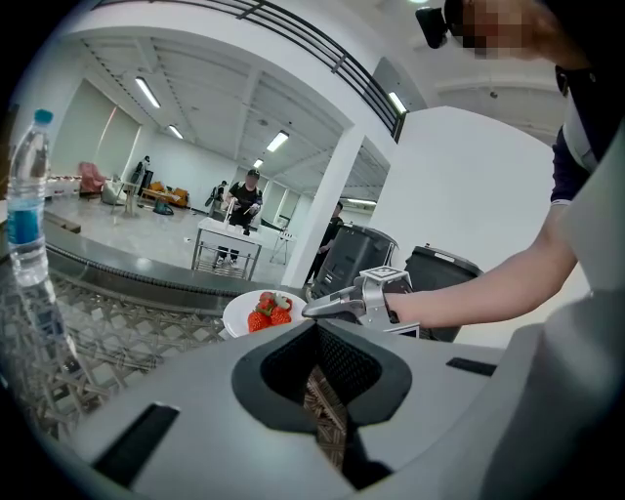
For this image, is the plate less than 0.3 ft away from the camera? (Y/N)
Answer: N
